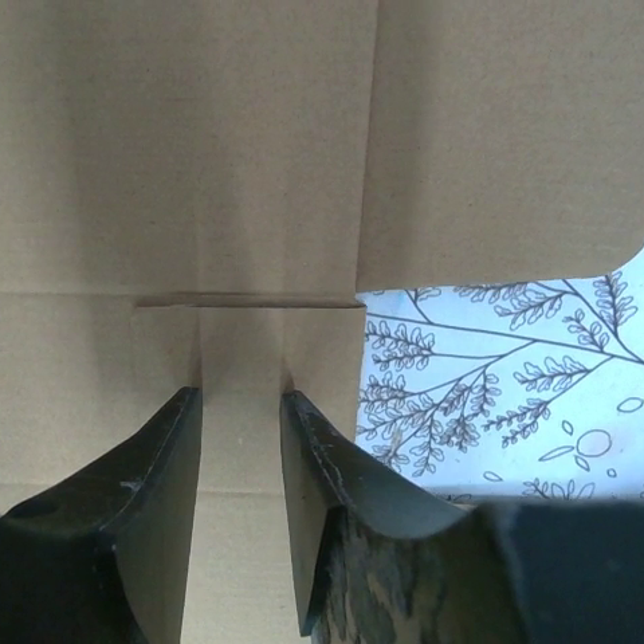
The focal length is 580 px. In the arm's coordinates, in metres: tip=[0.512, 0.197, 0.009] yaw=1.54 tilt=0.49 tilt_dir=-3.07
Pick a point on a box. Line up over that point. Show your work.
Box: at (42, 211)
Going straight down, the gripper lands at: (240, 394)
Gap right in the picture ≈ -0.046 m
Gap up in the picture ≈ 0.048 m
Picture right, in the arm's axes = (cos(yaw), sin(yaw)) = (cos(1.54), sin(1.54)) = (0.031, 1.000)
Picture up, in the arm's axes = (-sin(yaw), cos(yaw)) = (-1.000, 0.031)
Move = gap right × picture right + gap up × picture up = -0.046 × (0.031, 1.000) + 0.048 × (-1.000, 0.031) = (-0.049, -0.045) m
Target = tip + move = (0.512, 0.197) + (-0.049, -0.045) = (0.463, 0.152) m
Distance to move = √((-0.049)² + (-0.045)²) = 0.067 m
Lined up before the move (within 0.02 m)? 0.067 ≥ 0.02, so no
